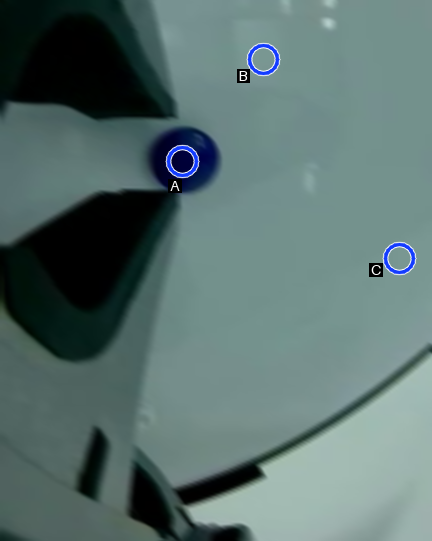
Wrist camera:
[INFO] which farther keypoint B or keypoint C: keypoint C
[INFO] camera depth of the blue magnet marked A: 11.5 cm
